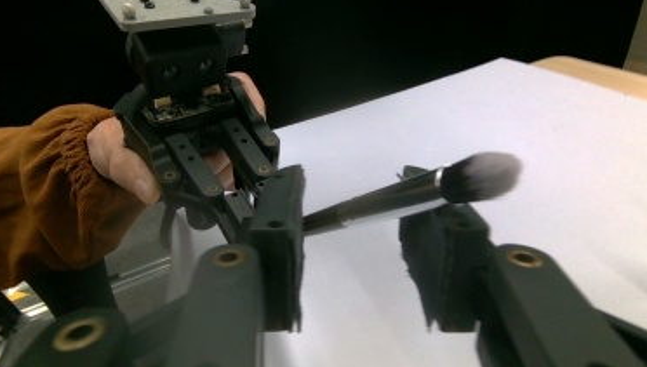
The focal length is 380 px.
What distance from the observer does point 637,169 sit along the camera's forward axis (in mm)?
309

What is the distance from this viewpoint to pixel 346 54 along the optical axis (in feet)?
2.70

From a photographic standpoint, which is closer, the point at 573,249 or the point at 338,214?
the point at 338,214

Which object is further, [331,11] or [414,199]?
[331,11]

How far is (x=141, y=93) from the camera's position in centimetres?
20.4

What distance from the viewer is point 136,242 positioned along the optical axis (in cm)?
146.3

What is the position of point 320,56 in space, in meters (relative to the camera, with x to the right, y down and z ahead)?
(-0.006, -0.275, 0.810)

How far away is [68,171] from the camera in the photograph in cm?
27.0

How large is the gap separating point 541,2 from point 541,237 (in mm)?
899

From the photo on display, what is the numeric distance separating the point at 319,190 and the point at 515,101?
0.26 m

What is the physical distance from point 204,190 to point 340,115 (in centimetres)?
36.7

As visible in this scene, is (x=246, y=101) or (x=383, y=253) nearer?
(x=246, y=101)

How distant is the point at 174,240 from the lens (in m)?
0.35

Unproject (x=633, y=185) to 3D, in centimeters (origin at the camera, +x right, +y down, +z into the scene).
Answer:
(24.2, 0.1, 29.5)

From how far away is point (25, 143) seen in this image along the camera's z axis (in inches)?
10.89

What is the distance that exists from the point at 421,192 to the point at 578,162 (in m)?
0.33

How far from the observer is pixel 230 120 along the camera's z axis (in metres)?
0.21

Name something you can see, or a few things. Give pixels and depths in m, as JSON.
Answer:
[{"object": "brush shaft", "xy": [386, 200], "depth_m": 0.075}]
